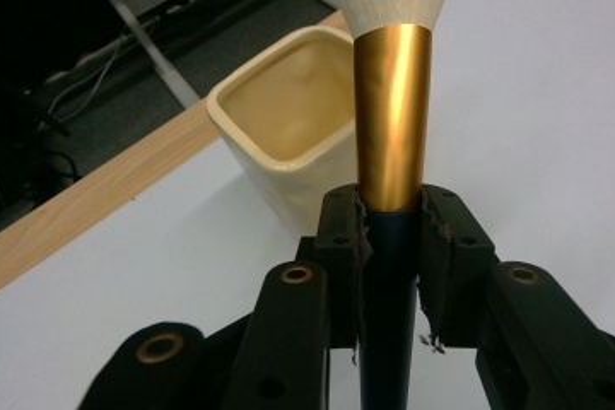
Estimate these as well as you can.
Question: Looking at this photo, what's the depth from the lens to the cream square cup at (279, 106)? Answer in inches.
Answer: I'd estimate 8.7 in.

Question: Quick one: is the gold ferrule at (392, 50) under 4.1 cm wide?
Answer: yep

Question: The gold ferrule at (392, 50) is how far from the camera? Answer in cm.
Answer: The gold ferrule at (392, 50) sits about 8.0 cm away.

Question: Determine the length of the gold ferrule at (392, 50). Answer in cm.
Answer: I'd guess 4.1 cm.

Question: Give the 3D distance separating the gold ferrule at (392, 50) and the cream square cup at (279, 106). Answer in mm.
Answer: Around 153 mm.

